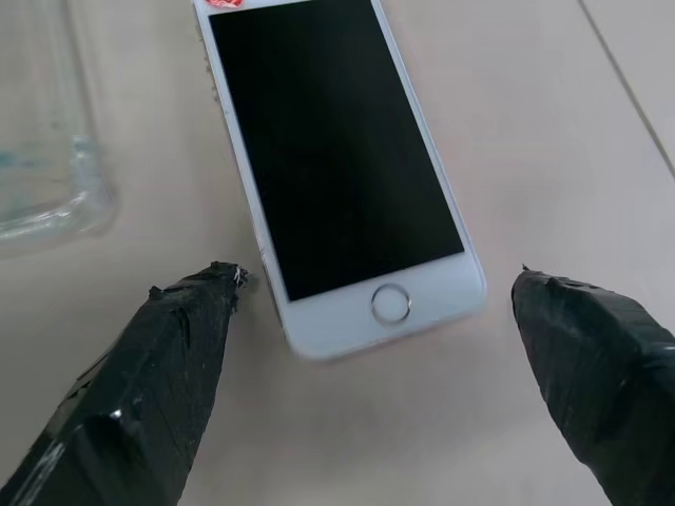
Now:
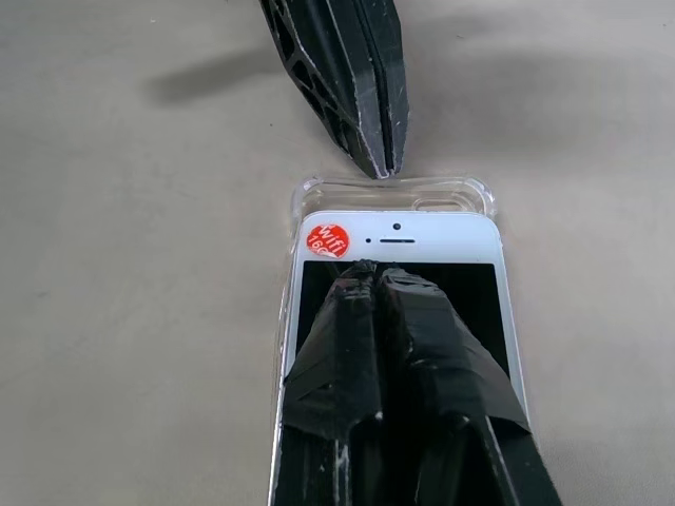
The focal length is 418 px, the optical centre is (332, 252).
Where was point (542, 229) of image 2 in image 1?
out of view
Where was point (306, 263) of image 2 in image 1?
moved
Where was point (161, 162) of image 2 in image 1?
out of view
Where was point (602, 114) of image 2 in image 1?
out of view
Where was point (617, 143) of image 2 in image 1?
out of view
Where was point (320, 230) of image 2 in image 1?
out of view
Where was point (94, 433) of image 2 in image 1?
out of view
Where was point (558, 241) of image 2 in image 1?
out of view
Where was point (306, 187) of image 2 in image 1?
out of view
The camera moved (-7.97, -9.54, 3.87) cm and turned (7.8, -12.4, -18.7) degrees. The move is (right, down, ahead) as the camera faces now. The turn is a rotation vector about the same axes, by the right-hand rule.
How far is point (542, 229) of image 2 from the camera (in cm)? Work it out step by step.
Same point in image 1: out of view, so can't triangulate
Estimated depth ~ 12.1 cm
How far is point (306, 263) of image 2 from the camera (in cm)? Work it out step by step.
Same point in image 1: it moved, so can't triangulate
Estimated depth ~ 11.1 cm
